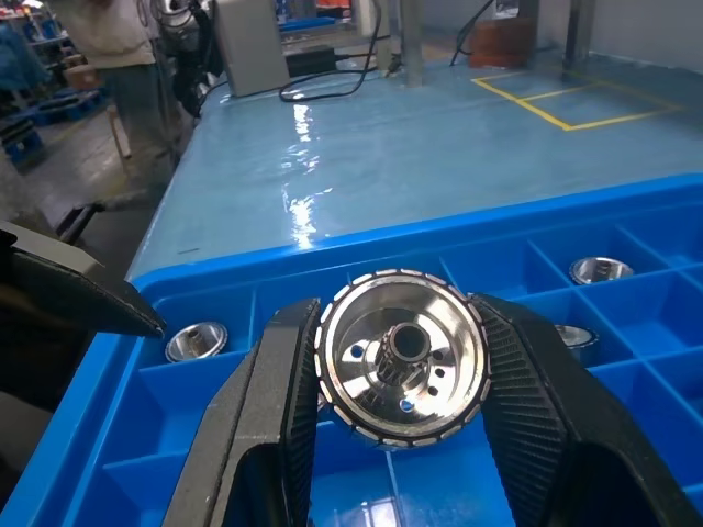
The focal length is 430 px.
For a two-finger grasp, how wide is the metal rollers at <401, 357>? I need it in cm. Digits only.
3.3
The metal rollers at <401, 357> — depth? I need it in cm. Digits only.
8.0
